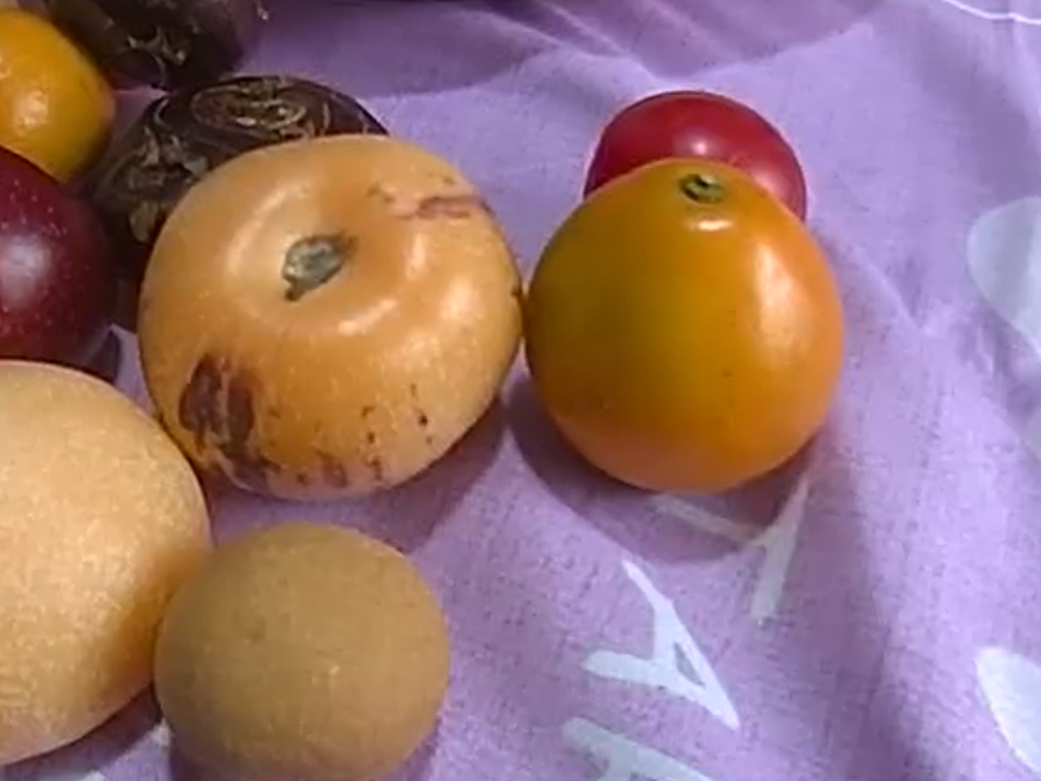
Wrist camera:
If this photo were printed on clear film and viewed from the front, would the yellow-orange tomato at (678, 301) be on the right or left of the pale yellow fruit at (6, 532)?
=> right
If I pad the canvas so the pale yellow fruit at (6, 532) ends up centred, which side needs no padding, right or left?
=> right
